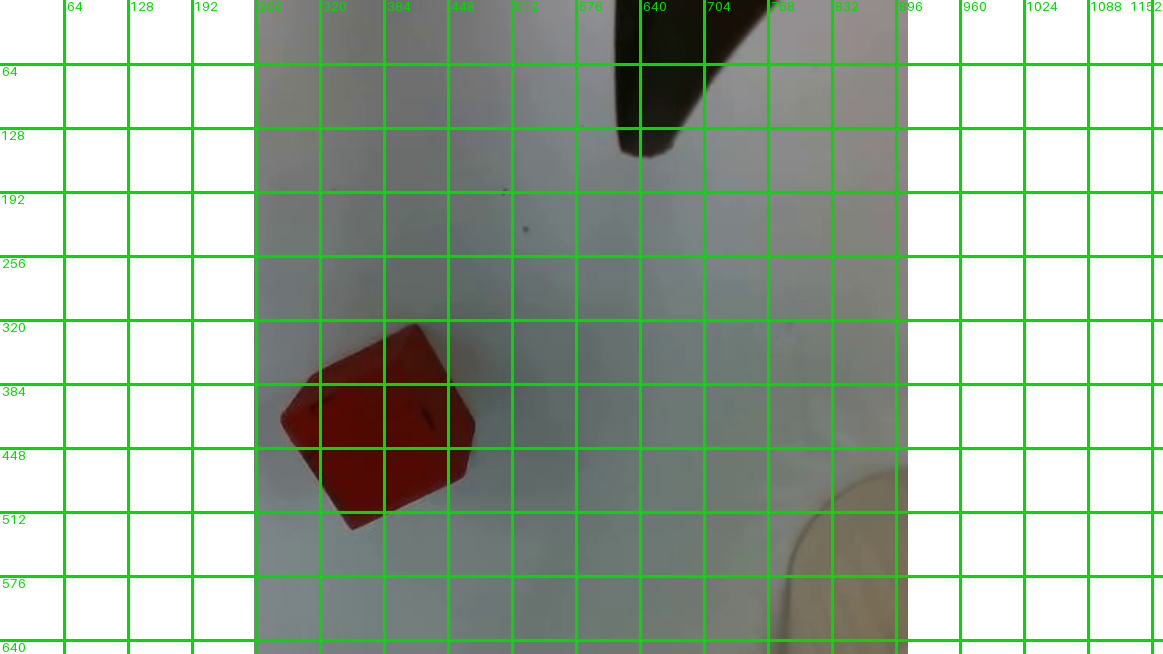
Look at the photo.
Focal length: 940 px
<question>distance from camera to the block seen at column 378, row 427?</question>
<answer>34 cm</answer>
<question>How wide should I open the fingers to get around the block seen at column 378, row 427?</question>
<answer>7 cm</answer>
